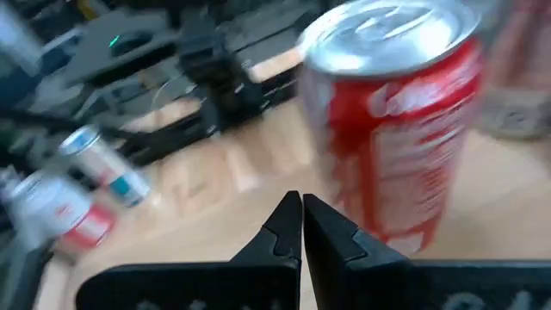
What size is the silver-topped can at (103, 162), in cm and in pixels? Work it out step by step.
Physical size ≈ 13.8 cm
Opposite edges: (70, 135), (144, 197)
Size in the image = √((144 - 70)² + (197 - 135)²) = 97 px
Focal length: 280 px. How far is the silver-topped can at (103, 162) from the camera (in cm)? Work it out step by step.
Depth = focal length × physical size / size in the image = 280 × 13.8 / 97 = 39.8 cm
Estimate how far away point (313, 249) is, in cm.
8.3
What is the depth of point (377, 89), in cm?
8.3
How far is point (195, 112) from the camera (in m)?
0.56
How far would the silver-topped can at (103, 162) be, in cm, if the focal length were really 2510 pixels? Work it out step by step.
Depth = focal length × physical size / size in the image = 2510 × 13.8 / 97 = 357.1 cm
